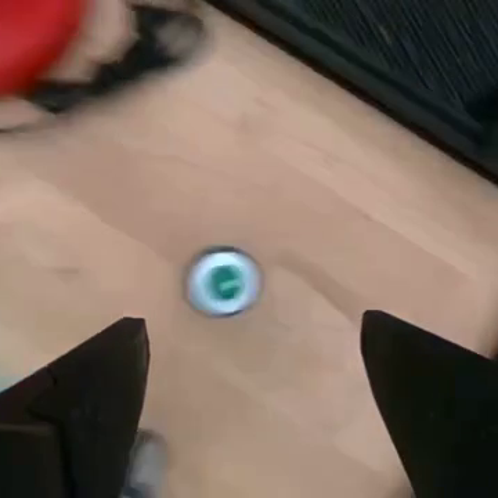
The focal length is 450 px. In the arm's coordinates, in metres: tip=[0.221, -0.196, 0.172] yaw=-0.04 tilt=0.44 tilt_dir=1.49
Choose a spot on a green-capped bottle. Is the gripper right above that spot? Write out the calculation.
Green-capped bottle: at (222, 281)
Where the gripper would land: (225, 301)
Error right in the image ≈ -0.002 m
Error up in the image ≈ 0.013 m
Image right, in the arm's axes = (cos(yaw), sin(yaw)) = (cos(-0.04), sin(-0.04)) = (0.999, -0.040)
Image up, in the arm's axes = (-sin(yaw), cos(yaw)) = (0.040, 0.999)
Move = error right * image right + error up * image up = -0.002 * (0.999, -0.040) + 0.013 * (0.040, 0.999) = (-0.001, 0.013) m
New position = tip + move = (0.221, -0.196) + (-0.001, 0.013) = (0.220, -0.183) m
Distance to move = sqrt((-0.001)^2 + 0.013^2) = 0.013 m
Lined up (within 0.02 m)? 0.013 < 0.02, so yes
